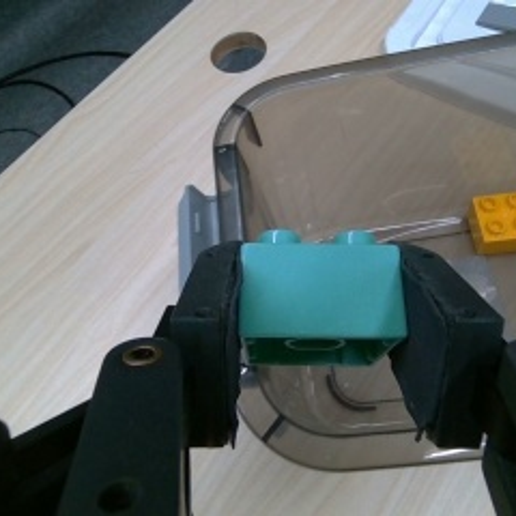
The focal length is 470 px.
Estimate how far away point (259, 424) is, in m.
0.150
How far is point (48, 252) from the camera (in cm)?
34.3
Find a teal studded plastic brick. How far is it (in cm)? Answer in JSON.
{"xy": [321, 317], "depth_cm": 9.3}
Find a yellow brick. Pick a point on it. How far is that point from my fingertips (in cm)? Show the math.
Where the fingertips would meet: pixel (314, 289), depth: about 11.4 cm
Yellow brick: pixel (502, 216), depth: about 28.2 cm
Forward = object depth - fingertip depth = 28.2 - 11.4 = 16.8 cm
Right of the fingertips: about 12.8 cm
Down from the fingertips: about -3.3 cm
Total distance = sqrt(forward^2 + right^2 + down^2) = sqrt(16.8^2 + 12.8^2 + (-3.3)^2) = 21.4 cm
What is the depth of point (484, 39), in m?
0.207
